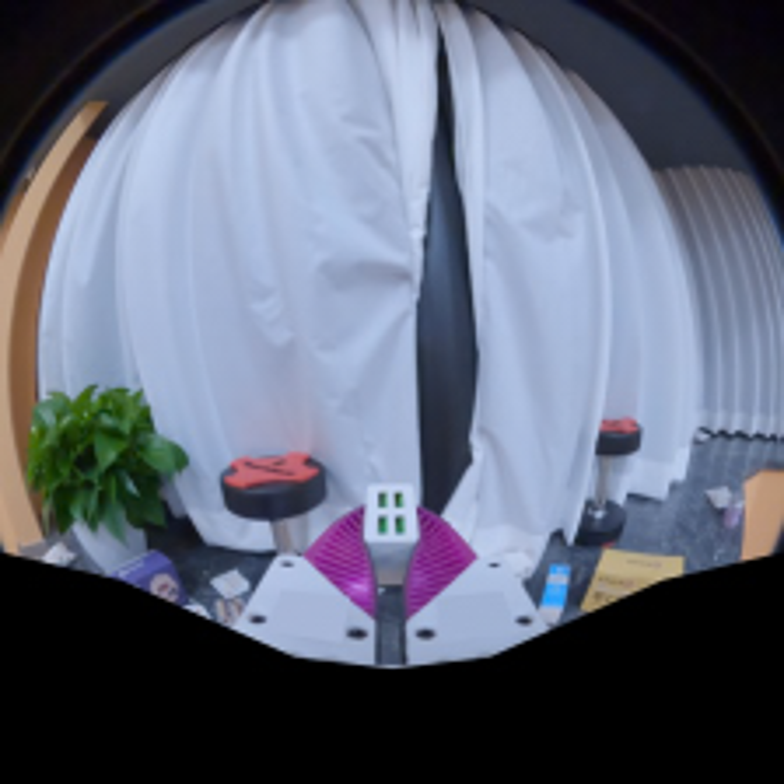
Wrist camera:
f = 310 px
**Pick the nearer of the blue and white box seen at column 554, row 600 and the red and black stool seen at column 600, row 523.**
The blue and white box, I think.

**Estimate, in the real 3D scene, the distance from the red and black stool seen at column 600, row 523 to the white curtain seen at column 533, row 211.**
Approximately 63.4 centimetres.

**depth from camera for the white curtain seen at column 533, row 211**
About 36.0 centimetres from the camera.

